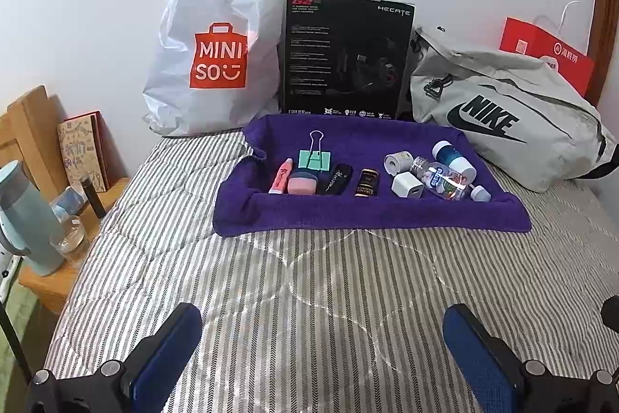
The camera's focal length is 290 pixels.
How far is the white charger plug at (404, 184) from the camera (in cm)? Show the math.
Physical size ~ 3.8 cm
Edge pixels: (391, 184), (422, 184)
Apparent size = 422 - 391 = 31 px
Depth = focal length * physical size / apparent size = 290 * 3.8 / 31 = 35.5 cm
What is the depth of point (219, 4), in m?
0.319
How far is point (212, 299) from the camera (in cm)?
24.7
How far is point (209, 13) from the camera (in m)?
0.318
